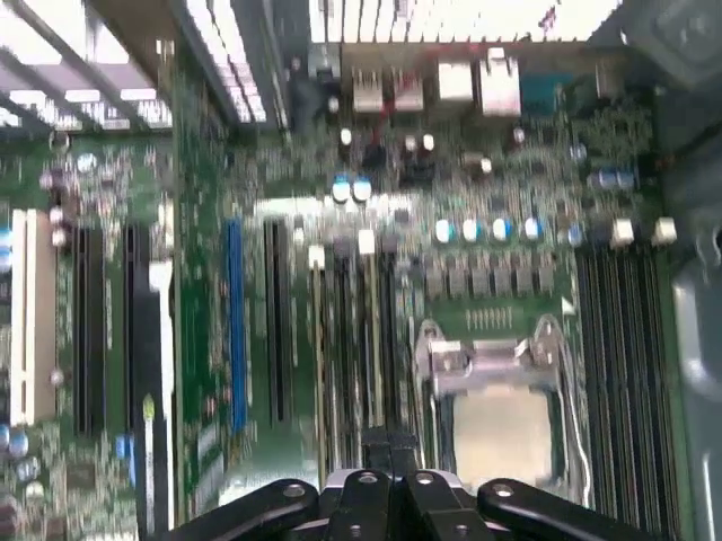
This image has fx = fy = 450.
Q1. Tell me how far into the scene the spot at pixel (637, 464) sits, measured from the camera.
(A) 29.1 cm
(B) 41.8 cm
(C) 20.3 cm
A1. (C)

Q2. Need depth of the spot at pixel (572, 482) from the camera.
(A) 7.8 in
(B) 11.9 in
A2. (A)

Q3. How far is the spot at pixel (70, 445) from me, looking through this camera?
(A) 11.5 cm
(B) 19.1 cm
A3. (B)

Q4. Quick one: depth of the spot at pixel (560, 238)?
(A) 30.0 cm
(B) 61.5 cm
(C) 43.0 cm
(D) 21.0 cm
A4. (D)

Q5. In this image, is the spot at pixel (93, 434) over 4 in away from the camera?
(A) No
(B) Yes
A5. (B)

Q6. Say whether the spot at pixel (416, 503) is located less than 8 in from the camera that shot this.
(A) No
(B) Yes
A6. (B)

